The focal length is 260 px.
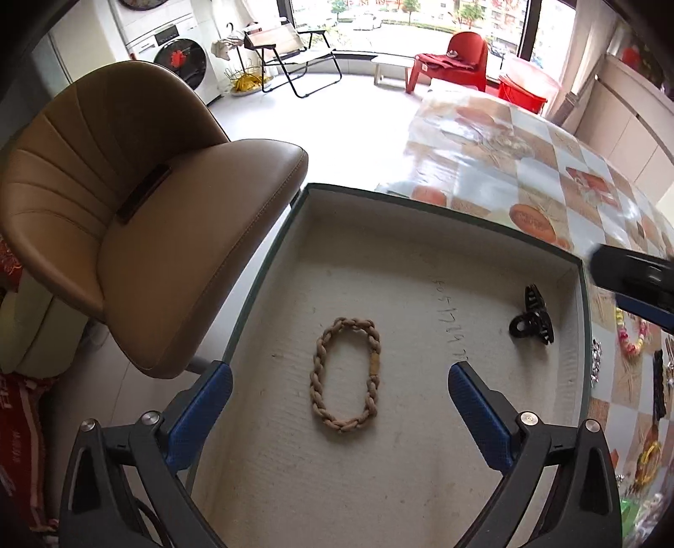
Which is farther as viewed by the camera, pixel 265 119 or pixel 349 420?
pixel 265 119

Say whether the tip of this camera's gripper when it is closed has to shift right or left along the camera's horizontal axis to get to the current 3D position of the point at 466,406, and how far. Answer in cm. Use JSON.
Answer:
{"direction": "right", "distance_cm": 5.0}

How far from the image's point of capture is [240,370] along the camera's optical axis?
0.131 metres

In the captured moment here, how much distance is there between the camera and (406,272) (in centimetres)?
16.6

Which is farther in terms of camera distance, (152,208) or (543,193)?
(152,208)

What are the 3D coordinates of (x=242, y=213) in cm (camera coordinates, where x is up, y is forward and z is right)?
(11.5, 37.4, -15.2)

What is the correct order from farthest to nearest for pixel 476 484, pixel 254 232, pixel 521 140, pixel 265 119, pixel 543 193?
pixel 265 119
pixel 254 232
pixel 521 140
pixel 543 193
pixel 476 484

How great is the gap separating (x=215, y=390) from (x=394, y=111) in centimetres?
158.7

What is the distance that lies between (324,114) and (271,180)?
1.165 metres

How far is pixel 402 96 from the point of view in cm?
130.9

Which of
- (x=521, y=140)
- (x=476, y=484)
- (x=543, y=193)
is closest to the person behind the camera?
(x=476, y=484)

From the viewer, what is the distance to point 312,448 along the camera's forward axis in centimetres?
12.5

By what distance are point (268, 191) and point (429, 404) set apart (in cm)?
38.2

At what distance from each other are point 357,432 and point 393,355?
0.049 metres

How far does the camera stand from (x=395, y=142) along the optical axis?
3.584 ft

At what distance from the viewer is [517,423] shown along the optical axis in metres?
0.061

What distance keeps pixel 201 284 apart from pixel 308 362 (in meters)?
0.256

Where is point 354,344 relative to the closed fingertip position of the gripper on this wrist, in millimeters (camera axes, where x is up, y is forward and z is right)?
(2, 19, 8)

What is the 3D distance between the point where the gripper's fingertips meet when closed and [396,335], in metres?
0.040

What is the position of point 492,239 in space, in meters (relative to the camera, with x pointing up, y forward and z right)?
(0.033, 0.151, 0.102)

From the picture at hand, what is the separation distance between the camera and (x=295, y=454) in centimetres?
12.4

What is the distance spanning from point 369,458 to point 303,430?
1.58 inches

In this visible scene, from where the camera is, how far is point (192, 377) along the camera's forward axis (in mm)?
708

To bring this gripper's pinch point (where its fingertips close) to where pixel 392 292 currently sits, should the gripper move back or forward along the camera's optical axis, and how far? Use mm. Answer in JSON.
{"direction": "forward", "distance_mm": 31}

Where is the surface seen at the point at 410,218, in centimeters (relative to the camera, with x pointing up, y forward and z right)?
(4.5, 16.2, 4.6)

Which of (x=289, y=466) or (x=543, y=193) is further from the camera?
(x=543, y=193)

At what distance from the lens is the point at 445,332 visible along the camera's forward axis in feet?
0.485
